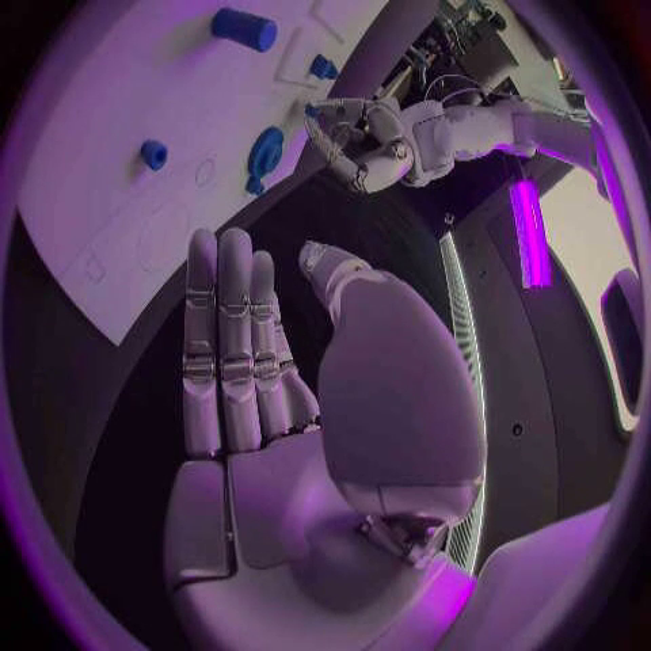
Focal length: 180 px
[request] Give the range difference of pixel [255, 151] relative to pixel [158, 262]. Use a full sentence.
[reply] Along the depth axis, pixel [255, 151] lies beyond pixel [158, 262] by 33 mm.
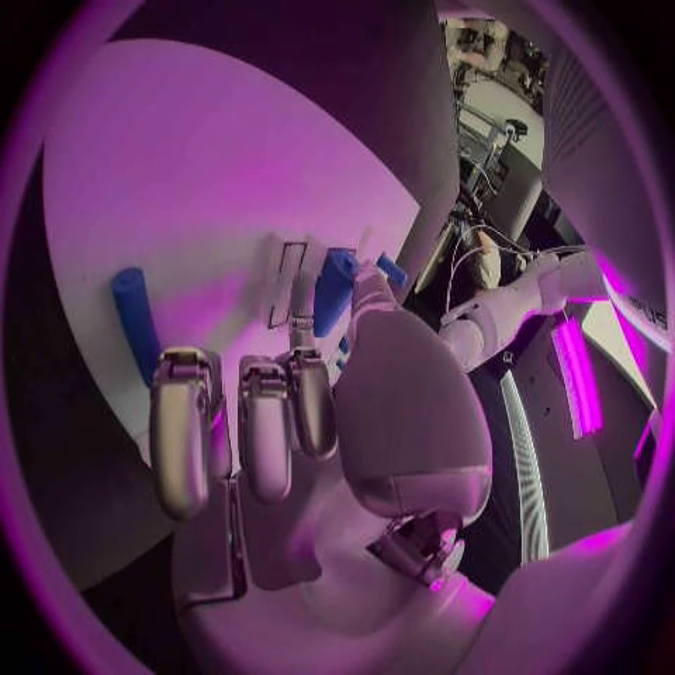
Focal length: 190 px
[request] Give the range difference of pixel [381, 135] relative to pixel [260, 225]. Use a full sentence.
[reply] Along the depth axis, pixel [381, 135] lies beyond pixel [260, 225] by 25 mm.
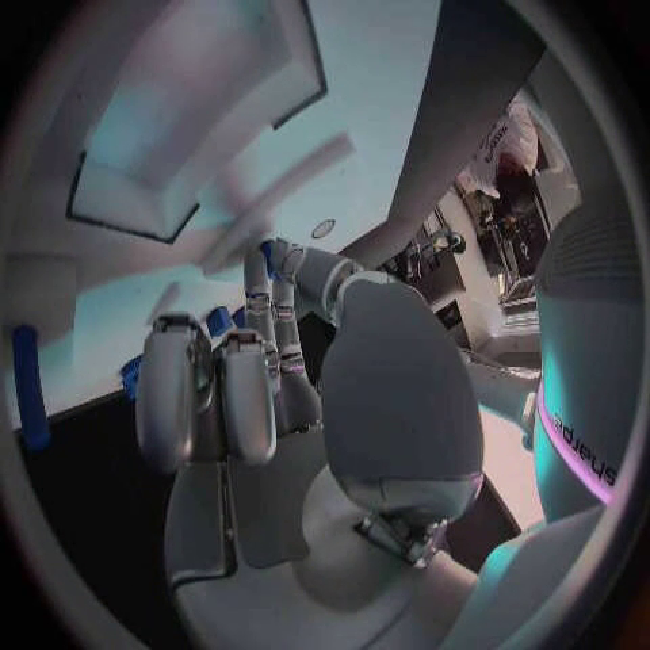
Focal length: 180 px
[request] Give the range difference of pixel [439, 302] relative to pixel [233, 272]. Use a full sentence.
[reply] Along the depth axis, pixel [439, 302] lies beyond pixel [233, 272] by 1256 mm.
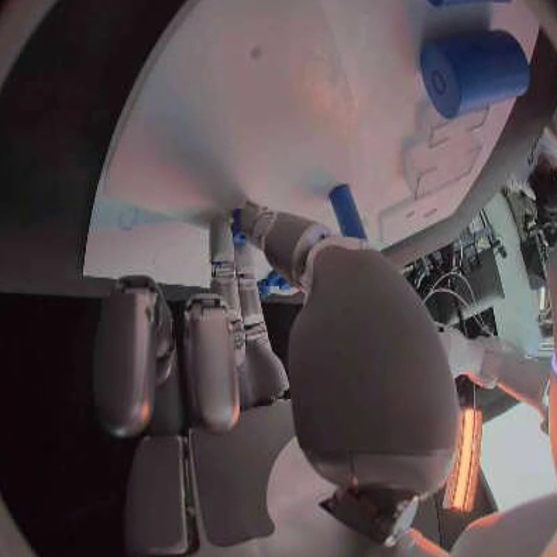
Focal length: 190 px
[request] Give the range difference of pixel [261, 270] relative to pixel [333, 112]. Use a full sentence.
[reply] Along the depth axis, pixel [261, 270] lies beyond pixel [333, 112] by 170 mm.
